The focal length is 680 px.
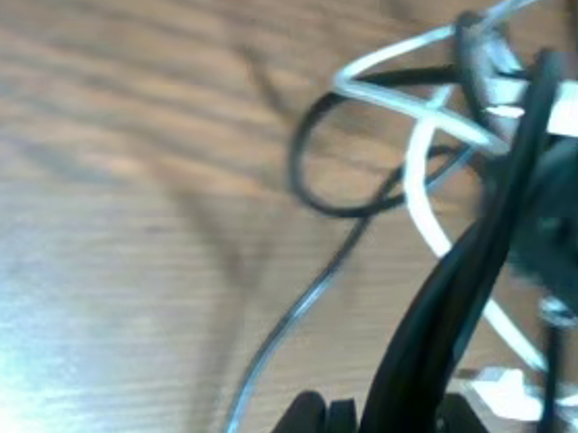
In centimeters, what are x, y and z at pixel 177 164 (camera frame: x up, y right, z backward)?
(2.1, -4.3, -27.7)

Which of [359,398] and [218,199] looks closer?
[218,199]

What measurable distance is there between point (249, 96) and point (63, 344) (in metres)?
0.12

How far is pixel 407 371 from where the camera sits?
0.09 meters

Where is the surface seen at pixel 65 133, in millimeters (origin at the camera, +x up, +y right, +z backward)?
(30, -80, -256)

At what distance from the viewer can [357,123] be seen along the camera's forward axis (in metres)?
0.31

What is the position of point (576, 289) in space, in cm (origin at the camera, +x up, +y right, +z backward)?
(-1.3, 5.2, -11.6)

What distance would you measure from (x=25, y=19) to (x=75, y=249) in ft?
0.28

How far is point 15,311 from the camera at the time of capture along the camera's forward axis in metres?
0.26

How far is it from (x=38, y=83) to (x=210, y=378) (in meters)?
0.14

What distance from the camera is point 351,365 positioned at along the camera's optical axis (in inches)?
13.16

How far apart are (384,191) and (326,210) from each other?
0.111ft

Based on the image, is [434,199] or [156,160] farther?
[434,199]

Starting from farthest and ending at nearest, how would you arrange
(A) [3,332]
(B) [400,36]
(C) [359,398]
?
(C) [359,398] → (B) [400,36] → (A) [3,332]

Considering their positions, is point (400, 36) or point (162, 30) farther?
point (400, 36)

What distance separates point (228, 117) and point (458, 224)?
14.2 cm

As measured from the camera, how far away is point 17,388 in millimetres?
263

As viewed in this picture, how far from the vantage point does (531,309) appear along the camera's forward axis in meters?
0.39

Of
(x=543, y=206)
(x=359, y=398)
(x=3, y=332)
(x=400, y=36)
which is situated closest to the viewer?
(x=543, y=206)

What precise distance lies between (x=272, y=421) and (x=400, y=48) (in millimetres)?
186

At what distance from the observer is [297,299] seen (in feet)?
1.03

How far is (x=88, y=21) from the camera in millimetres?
254

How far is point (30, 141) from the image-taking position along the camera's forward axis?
25.1 cm
